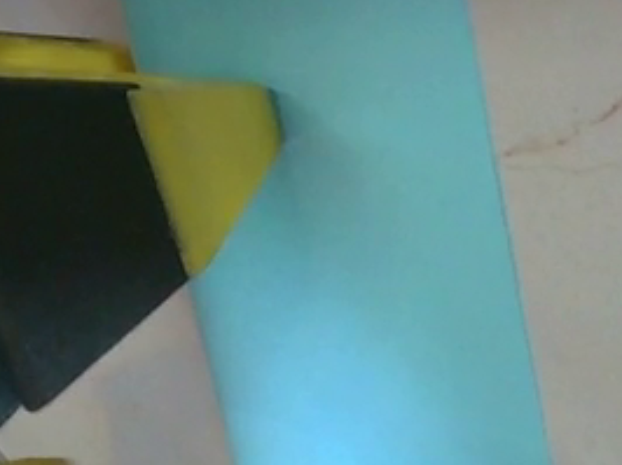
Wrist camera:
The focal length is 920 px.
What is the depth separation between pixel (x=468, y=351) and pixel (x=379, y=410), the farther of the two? about 3.4 centimeters
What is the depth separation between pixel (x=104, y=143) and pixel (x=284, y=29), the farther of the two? about 3.3 centimeters
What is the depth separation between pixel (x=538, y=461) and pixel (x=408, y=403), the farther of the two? about 2.9 centimeters
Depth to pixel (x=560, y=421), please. about 15.9 centimeters
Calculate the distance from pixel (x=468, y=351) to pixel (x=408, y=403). about 2.8 centimeters
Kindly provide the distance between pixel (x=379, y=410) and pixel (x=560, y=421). about 5.6 centimeters
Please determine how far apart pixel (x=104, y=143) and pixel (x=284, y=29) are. about 5.2 centimeters
